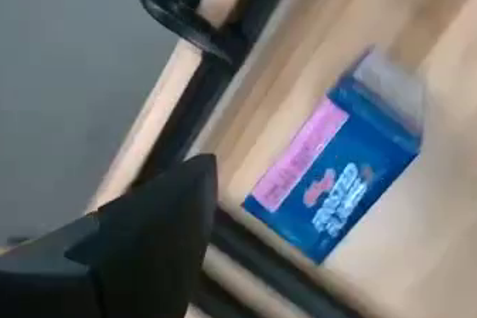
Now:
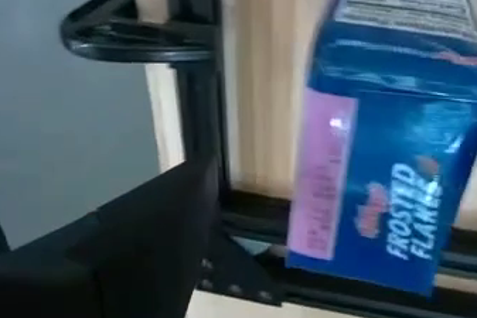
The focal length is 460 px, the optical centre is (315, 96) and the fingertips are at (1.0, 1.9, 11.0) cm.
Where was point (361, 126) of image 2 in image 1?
[342, 133]
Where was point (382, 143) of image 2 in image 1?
[349, 148]
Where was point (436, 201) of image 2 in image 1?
[359, 197]
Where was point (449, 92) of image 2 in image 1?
[396, 139]
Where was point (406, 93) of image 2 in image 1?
[375, 128]
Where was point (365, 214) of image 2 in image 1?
[314, 188]
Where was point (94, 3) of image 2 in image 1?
out of view
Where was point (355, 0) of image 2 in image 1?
[364, 73]
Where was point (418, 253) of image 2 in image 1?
[330, 229]
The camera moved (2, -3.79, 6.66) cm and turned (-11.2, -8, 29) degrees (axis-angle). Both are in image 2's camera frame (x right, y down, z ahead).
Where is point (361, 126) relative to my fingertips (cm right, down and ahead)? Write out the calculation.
Match in image 1: (342, 133)
Lens distortion: small
With the camera's turn undone = (342, 133) rotated by (11.2, 8, -29) degrees = (398, 12)
Shift in y = 12 - 126 = -114 px
Pixels from centre = 12 - 96 = -84 px
Depth = (focal length · move down - pixels from centre · move ahead) / shift = (460 · (-3.79) - (-84) · 6.66) / (-114) = (-1743.4 - (-559.44)) / (-114) = -1183.96 / (-114) = 10.4 cm
Right of the camera = (x - centre x) · depth / focal length = (361 - 315) · 10.4 / 460 = 1.0 cm
Down from the camera = (y - centre y) · depth / focal length = (126 - 96) · 10.4 / 460 = 0.7 cm
Offset = (right, down, depth) - fingertips = (1.0, 0.7, 10.4) - (1.0, 1.9, 11.0) = (0.0, -1.2, -0.6) cm
Is that point where the fingertips would close? maybe
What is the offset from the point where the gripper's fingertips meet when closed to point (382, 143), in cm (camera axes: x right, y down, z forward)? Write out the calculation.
Match in image 1: (349, 148)
Lens distortion: small
With the camera's turn undone = (349, 148) rotated by (11.2, 8, -29) degrees = (411, 22)
Shift in y = 22 - 143 = -121 px
Pixels from centre = 22 - 96 = -74 px
Depth = (focal length · move down - pixels from centre · move ahead) / shift = (460 · (-3.79) - (-74) · 6.66) / (-121) = (-1743.4 - (-492.84)) / (-121) = -1250.56 / (-121) = 10.3 cm
Right of the camera = (x - centre x) · depth / focal length = (382 - 315) · 10.3 / 460 = 1.5 cm
Down from the camera = (y - centre y) · depth / focal length = (143 - 96) · 10.3 / 460 = 1.1 cm
Offset = (right, down, depth) - fingertips = (1.5, 1.1, 10.3) - (1.0, 1.9, 11.0) = (0.5, -0.8, -0.7) cm
Is that point where the fingertips would close? maybe
